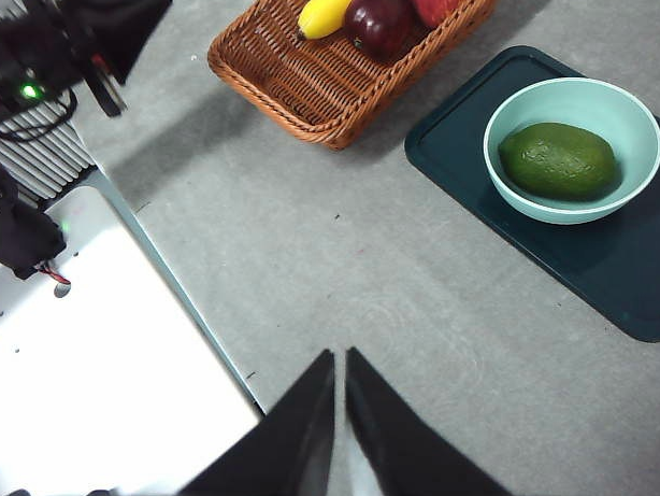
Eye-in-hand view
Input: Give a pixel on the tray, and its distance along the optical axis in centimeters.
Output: x=619, y=275, 35.9 centimetres
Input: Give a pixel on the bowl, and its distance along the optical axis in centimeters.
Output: x=619, y=104, 36.5 centimetres
